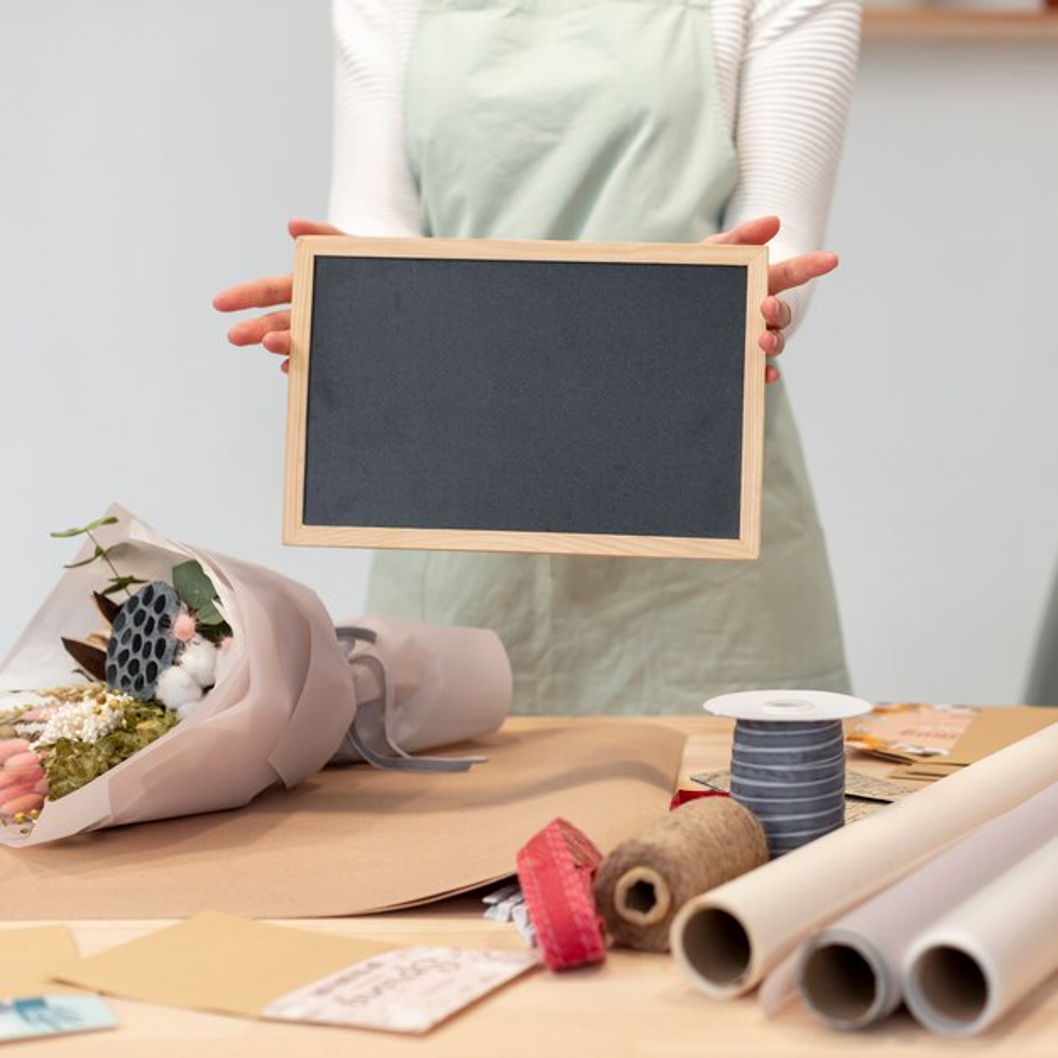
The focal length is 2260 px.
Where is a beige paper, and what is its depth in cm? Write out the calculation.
Pixel: (845, 867)
Edge pixels: (683, 965), (1055, 746)
Apparent span = sqrt((1055 - 683)^2 + (965 - 746)^2) = 432 px
Actual span: about 24.9 cm
Depth = focal length * actual span / apparent span = 2260 * 24.9 / 432 = 130.3 cm
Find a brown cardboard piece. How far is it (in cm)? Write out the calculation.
Pixel: (217, 964)
Edge pixels: (58, 974), (389, 947)
Apparent span = sqrt((389 - 58)^2 + (974 - 947)^2) = 332 px
Actual span: about 19.7 cm
Depth = focal length * actual span / apparent span = 2260 * 19.7 / 332 = 134.1 cm
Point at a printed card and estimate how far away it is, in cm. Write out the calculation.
Pixel: (401, 989)
Edge pixels: (262, 1013), (536, 962)
Apparent span = sqrt((536 - 262)^2 + (1013 - 962)^2) = 279 px
Actual span: about 15.9 cm
Depth = focal length * actual span / apparent span = 2260 * 15.9 / 279 = 128.8 cm
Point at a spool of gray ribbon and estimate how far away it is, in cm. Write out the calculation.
Pixel: (790, 761)
Edge pixels: (779, 692), (800, 845)
Apparent span = sqrt((800 - 779)^2 + (845 - 692)^2) = 154 px
Actual span: about 10.0 cm
Depth = focal length * actual span / apparent span = 2260 * 10.0 / 154 = 146.8 cm
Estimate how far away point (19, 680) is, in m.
1.738
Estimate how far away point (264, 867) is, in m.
1.521
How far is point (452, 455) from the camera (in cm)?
173.3
